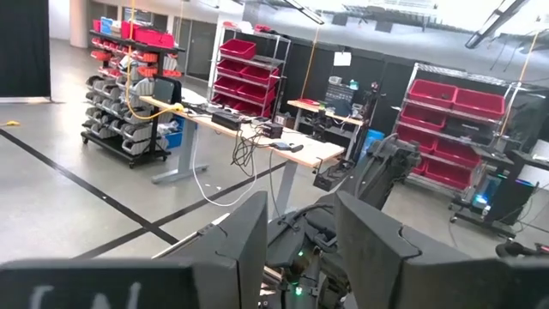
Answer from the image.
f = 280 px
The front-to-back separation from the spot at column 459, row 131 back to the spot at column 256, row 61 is 1.6 m.
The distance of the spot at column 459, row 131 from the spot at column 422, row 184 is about 0.9 m.
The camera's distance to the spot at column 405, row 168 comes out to 0.5 m.
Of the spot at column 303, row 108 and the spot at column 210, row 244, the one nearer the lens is the spot at column 210, row 244.
